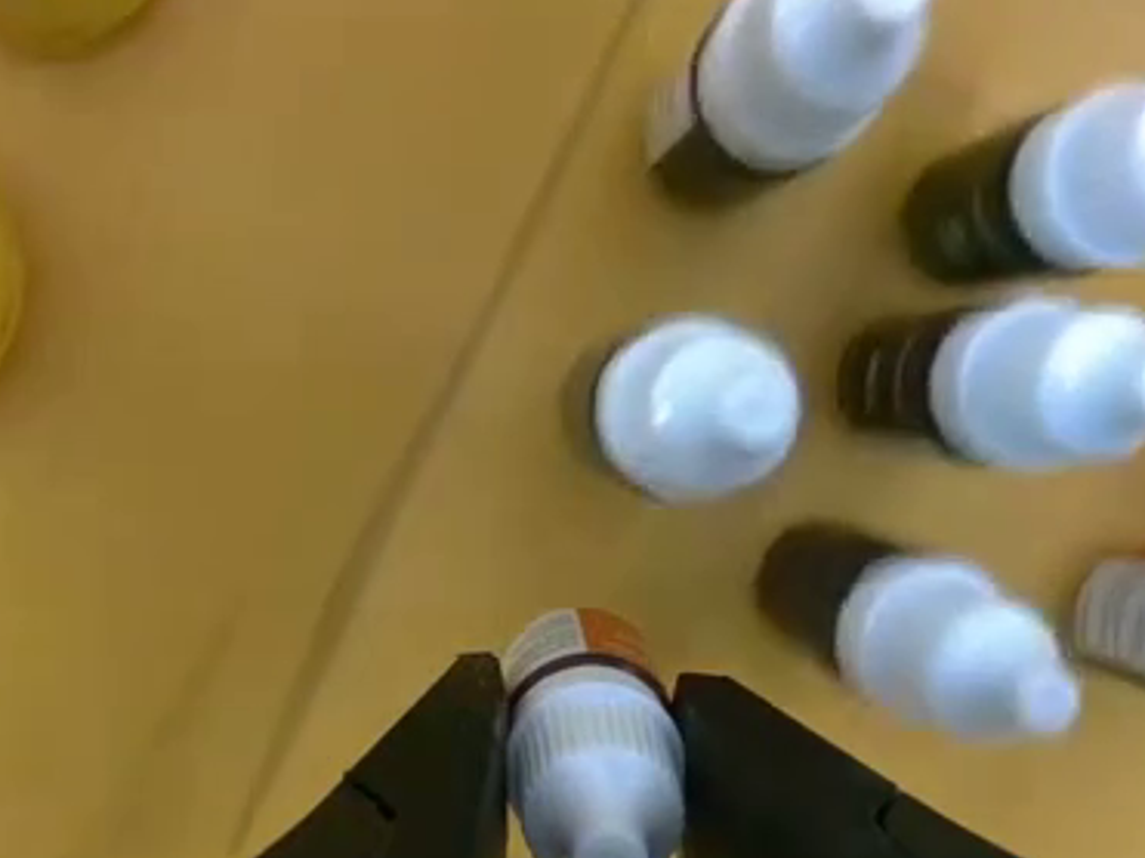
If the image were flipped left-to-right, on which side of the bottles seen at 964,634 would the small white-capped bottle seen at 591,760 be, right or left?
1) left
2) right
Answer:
2
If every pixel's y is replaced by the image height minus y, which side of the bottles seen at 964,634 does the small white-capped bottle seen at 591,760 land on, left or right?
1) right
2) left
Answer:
2
